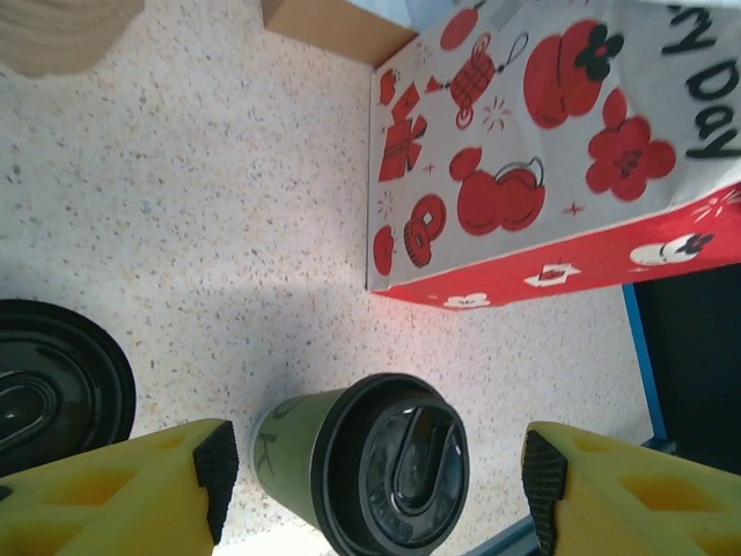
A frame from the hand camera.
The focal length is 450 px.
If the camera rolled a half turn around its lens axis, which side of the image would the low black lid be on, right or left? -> right
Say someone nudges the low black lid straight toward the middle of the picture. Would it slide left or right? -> right
